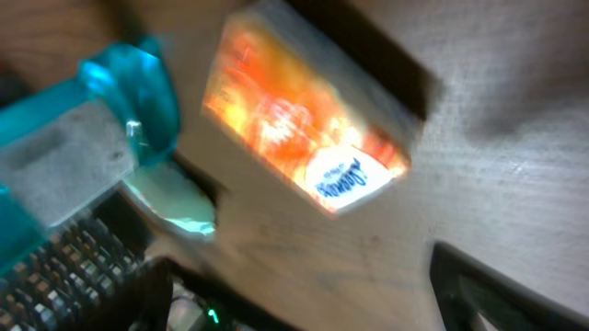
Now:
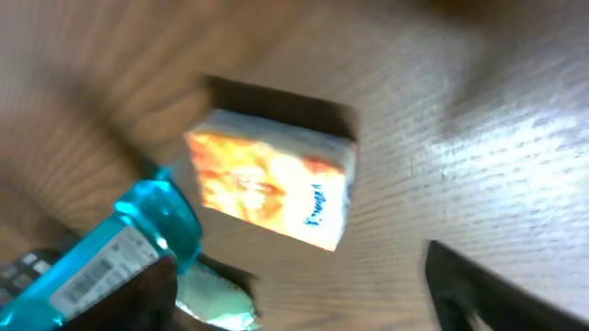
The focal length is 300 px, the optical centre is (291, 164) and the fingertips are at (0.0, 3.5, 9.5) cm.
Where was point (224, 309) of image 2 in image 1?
[185, 212]
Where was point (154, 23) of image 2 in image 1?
out of view
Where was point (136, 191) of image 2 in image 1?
[115, 56]
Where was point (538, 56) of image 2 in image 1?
out of view
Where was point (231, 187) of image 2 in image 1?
[255, 104]
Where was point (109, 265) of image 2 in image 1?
[67, 137]
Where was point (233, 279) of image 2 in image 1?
[200, 185]
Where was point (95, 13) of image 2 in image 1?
out of view
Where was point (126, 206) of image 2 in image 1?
[99, 71]
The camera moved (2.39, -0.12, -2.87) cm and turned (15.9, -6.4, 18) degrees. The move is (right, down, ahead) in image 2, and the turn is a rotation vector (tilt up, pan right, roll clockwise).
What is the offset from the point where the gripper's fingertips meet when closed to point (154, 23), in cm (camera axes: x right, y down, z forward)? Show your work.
In image 1: out of view, so can't triangulate
Depth ≈ 13.8 cm
Right of the camera ≈ -6.4 cm
Down from the camera ≈ -6.6 cm
Offset = (right, down, depth) − fingertips = (-6.4, -6.6, 13.8) − (0.0, 3.5, 9.5) = (-6.4, -10.1, 4.3) cm
If I closed now, would that point be between the fingertips? no
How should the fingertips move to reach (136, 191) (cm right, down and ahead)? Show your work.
In image 1: (115, 56)
Lens distortion: small
Without the rotation = (115, 56) rotated by (-15.9, 6.4, -18) degrees = (152, 194)
Disparity in x = 152 − 136 = 16 px
Pixels from centre = 152 − 291 = -139 px
Depth = (focal length × move right − pixels from centre × move ahead) / disparity = (300 × 2.39 − (-139) × (-2.87)) / 16 = (717 − 398.93) / 16 = 318.07 / 16 = 19.9 cm
Right of the camera ≈ -10.4 cm
Down from the camera ≈ 1.9 cm
Offset = (right, down, depth) − fingertips = (-10.4, 1.9, 19.9) − (0.0, 3.5, 9.5) = (-10.4, -1.6, 10.4) cm
If I closed now, would that point be between the fingertips? no
